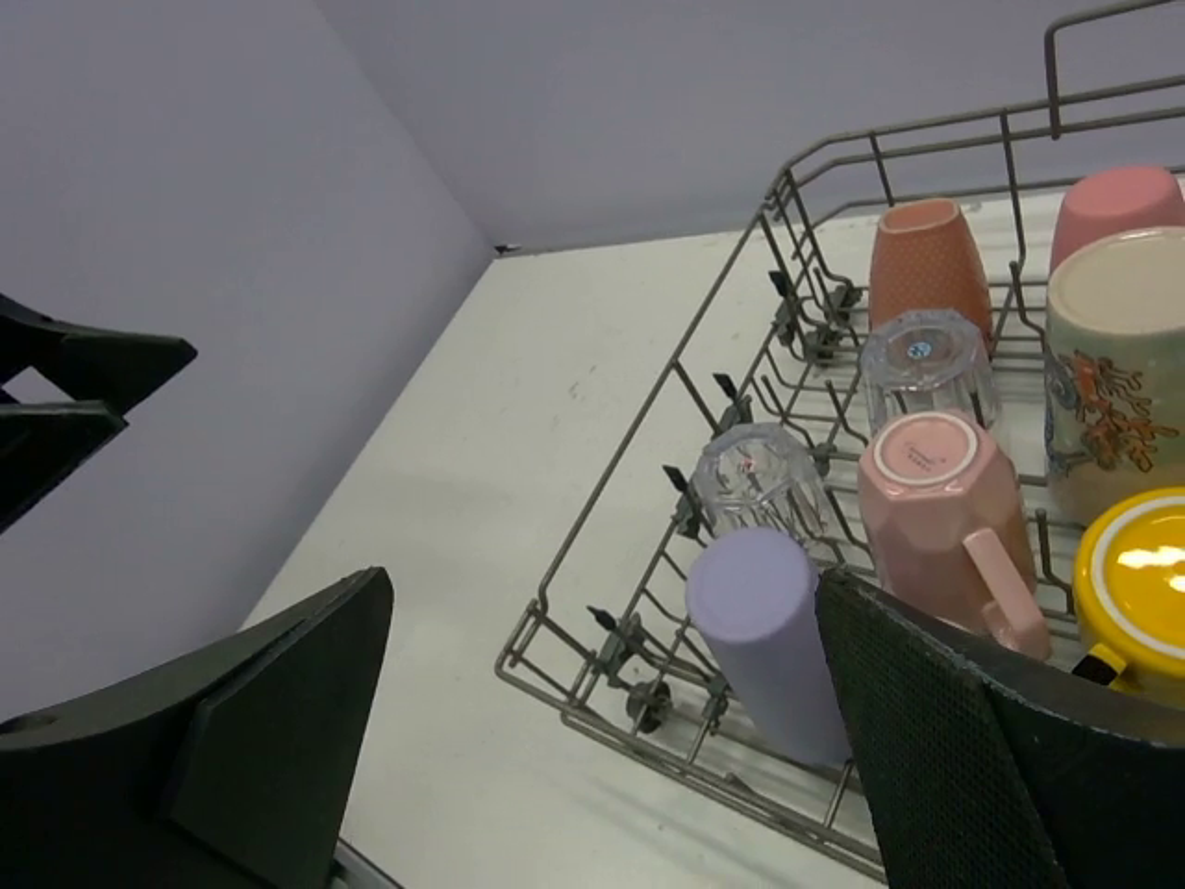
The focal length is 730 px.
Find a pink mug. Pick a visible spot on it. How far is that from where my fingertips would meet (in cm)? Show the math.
Where the fingertips would meet: at (600, 543), depth ≈ 14.9 cm
Pink mug: at (939, 491), depth ≈ 33.5 cm
Forward = object depth - fingertip depth = 33.5 - 14.9 = 18.6 cm
Right of the fingertips ≈ 15.5 cm
Down from the fingertips ≈ -0.1 cm
Total distance = sqrt(forward^2 + right^2 + down^2) = sqrt(18.6^2 + 15.5^2 + (-0.1)^2) = 24.2 cm
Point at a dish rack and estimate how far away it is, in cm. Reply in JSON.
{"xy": [639, 686], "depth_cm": 48.9}
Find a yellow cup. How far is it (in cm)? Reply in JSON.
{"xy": [1130, 565], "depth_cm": 30.1}
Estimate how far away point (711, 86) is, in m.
0.724
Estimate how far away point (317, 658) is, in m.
0.114
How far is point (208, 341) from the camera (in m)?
0.817
